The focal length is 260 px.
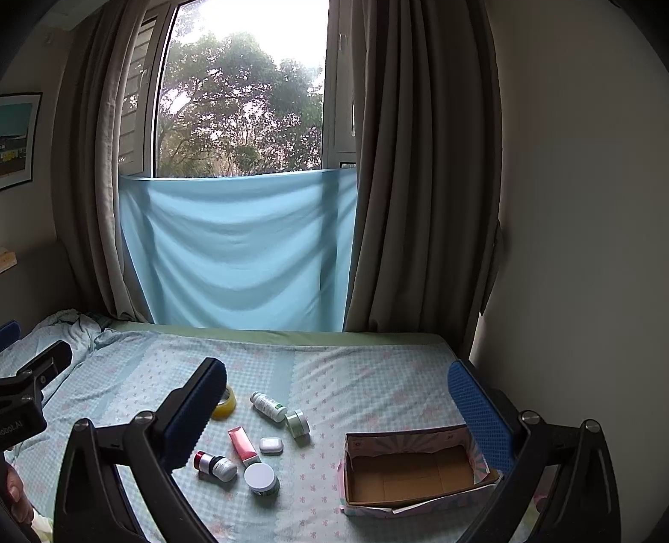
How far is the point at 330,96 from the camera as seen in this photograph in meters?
0.847

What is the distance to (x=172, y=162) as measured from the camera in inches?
39.32

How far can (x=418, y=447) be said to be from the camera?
1.620 ft

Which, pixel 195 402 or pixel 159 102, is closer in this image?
pixel 195 402

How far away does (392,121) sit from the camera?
2.231 feet

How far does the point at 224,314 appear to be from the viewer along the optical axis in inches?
47.33

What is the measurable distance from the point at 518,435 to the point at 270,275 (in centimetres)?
114.7

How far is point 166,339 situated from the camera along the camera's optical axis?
2.934 ft

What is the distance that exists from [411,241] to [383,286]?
0.649 feet

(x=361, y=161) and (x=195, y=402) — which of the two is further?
(x=361, y=161)

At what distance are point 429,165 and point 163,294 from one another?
4.523ft

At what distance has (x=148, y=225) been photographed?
1.064 m

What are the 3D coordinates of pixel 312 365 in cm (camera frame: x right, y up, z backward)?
(-7.5, -31.5, -84.0)

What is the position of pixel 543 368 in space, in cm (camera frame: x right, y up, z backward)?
(62.8, -28.3, -55.7)

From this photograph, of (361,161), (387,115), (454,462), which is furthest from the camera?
(361,161)

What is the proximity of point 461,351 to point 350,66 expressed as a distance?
4.118ft

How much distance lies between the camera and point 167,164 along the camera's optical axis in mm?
1002

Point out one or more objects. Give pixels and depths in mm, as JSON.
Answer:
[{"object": "pill bottle", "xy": [269, 406], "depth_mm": 633}, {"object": "open cardboard box", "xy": [410, 469], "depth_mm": 461}, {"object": "bed", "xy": [369, 379], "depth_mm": 779}]
